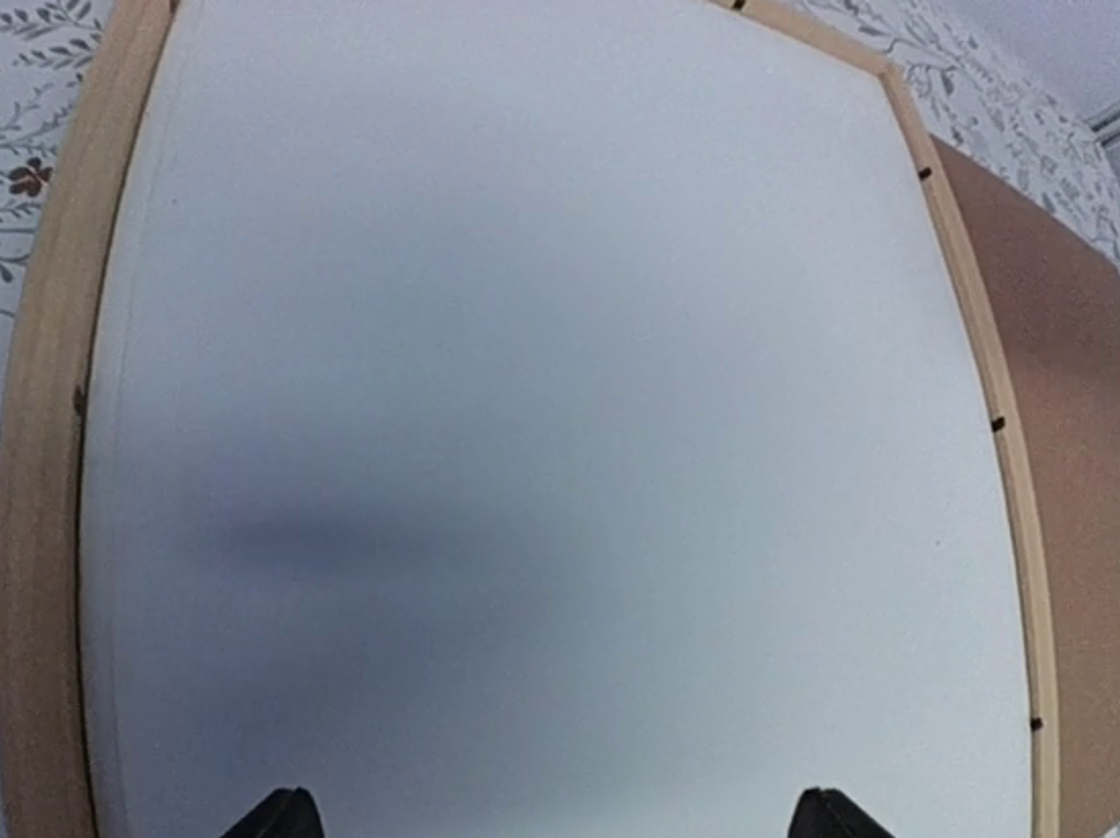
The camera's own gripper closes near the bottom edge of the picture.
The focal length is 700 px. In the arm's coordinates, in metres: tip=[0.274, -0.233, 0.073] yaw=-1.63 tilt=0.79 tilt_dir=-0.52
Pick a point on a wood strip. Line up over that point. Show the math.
Wood strip: at (37, 469)
Going straight down, the gripper lands at: (448, 769)
Error right in the picture ~ -0.093 m
Error up in the picture ~ 0.059 m
Picture right, in the arm's axes = (cos(yaw), sin(yaw)) = (cos(-1.63), sin(-1.63)) = (-0.059, -0.998)
Picture up, in the arm's axes = (-sin(yaw), cos(yaw)) = (0.998, -0.059)
Move = error right * picture right + error up * picture up = -0.093 * (-0.059, -0.998) + 0.059 * (0.998, -0.059) = (0.064, 0.089) m
Target = tip + move = (0.274, -0.233) + (0.064, 0.089) = (0.338, -0.144) m
Length of the move = sqrt(0.064**2 + 0.089**2) = 0.110 m
Lined up already (within 0.02 m)? 0.110 >= 0.02, so no
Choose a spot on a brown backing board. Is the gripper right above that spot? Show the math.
Brown backing board: at (1065, 327)
Going straight down, the gripper lands at: (448, 769)
Error right in the picture ~ 0.379 m
Error up in the picture ~ 0.204 m
Picture right, in the arm's axes = (cos(yaw), sin(yaw)) = (cos(-1.63), sin(-1.63)) = (-0.059, -0.998)
Picture up, in the arm's axes = (-sin(yaw), cos(yaw)) = (0.998, -0.059)
Move = error right * picture right + error up * picture up = 0.379 * (-0.059, -0.998) + 0.204 * (0.998, -0.059) = (0.181, -0.390) m
Target = tip + move = (0.274, -0.233) + (0.181, -0.390) = (0.455, -0.623) m
Length of the move = sqrt(0.181**2 + (-0.390)**2) = 0.430 m
Lined up (within 0.02 m)? 0.430 >= 0.02, so no
